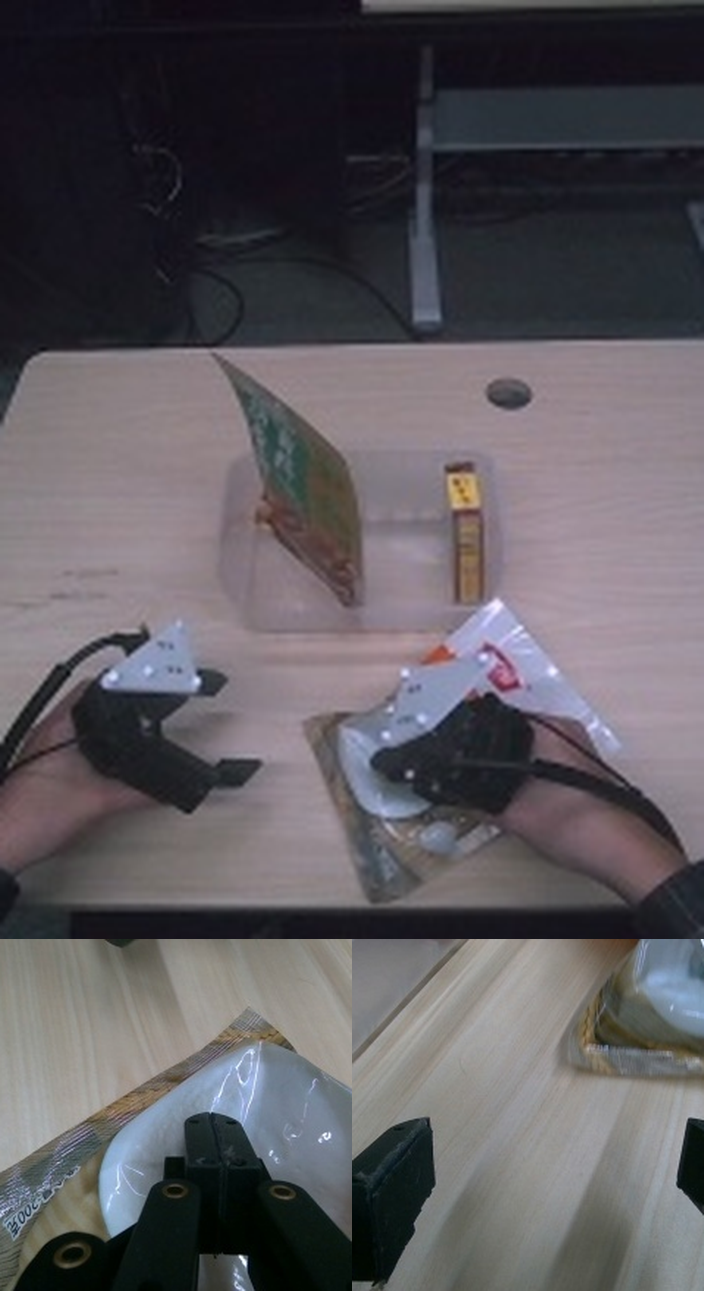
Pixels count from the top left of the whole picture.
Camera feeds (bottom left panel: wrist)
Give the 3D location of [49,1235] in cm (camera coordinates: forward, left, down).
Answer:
(9.6, 3.8, 3.6)

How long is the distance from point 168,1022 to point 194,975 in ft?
0.11

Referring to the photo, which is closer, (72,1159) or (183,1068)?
(72,1159)

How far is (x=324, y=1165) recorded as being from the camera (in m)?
0.11

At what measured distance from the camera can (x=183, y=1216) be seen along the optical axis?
61mm

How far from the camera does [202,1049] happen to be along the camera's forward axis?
15.3 cm

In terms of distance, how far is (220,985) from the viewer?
16.9cm

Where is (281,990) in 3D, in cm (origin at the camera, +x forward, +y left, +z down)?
(16.9, -5.6, -6.6)

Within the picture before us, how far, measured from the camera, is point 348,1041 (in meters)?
0.16

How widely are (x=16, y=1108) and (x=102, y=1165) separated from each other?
6.1 centimetres

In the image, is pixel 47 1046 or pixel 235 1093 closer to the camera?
pixel 235 1093

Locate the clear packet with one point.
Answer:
(276, 1121)

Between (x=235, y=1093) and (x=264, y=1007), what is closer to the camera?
(x=235, y=1093)

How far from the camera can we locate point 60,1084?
0.470 ft

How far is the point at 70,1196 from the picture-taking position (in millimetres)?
101

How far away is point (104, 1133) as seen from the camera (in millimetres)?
134
